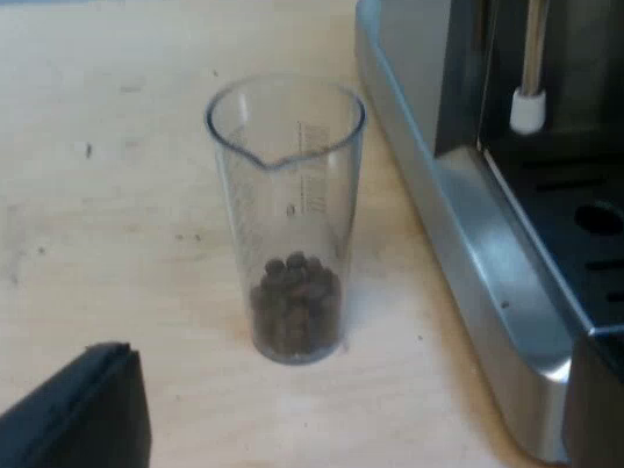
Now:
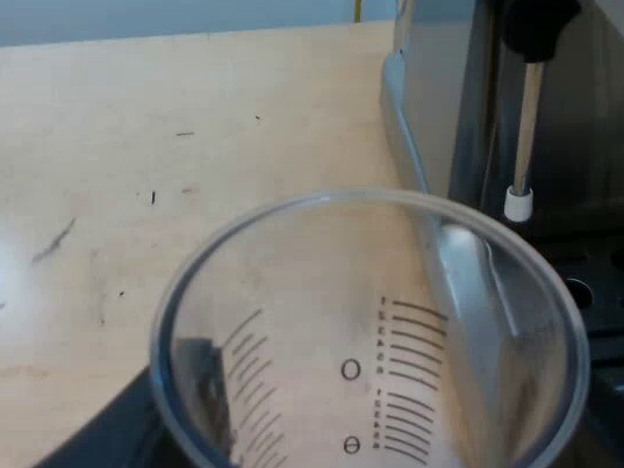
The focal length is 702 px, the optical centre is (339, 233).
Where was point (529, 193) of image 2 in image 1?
[541, 94]
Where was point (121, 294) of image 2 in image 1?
[41, 251]
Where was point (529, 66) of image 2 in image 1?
out of view
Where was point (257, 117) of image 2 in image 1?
[215, 73]
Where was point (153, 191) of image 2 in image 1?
[90, 144]
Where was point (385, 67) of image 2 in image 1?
[360, 8]
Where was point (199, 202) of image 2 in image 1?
[143, 156]
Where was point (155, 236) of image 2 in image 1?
[88, 190]
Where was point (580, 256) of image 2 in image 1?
[601, 179]
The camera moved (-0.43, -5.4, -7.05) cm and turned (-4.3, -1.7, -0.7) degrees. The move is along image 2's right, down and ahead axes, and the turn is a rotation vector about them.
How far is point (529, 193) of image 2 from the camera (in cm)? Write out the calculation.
Same point in image 1: (541, 94)
Lens distortion: small
Without the rotation = (541, 94) rotated by (4.3, 1.7, 0.7) degrees = (570, 39)
Parallax in y = 39 - 193 = -154 px
Pixels from centre = 39 - 233 = -194 px
Depth = (focal length × move down - pixels from centre × move ahead) / parallax = (702 × (-5.4) - (-194) × (-7.05)) / (-154) = (-3790.8 - 1367.7) / (-154) = -5158.5 / (-154) = 33.5 cm
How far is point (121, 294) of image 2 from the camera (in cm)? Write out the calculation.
Same point in image 1: (41, 251)
Lens distortion: small
Without the rotation = (41, 251) rotated by (4.3, 1.7, 0.7) degrees = (65, 195)
Parallax in y = 195 - 294 = -99 px
Pixels from centre = 195 - 233 = -38 px
Depth = (focal length × move down - pixels from centre × move ahead) / parallax = (702 × (-5.4) - (-38) × (-7.05)) / (-99) = (-3790.8 - 267.9) / (-99) = -4058.7 / (-99) = 41.0 cm
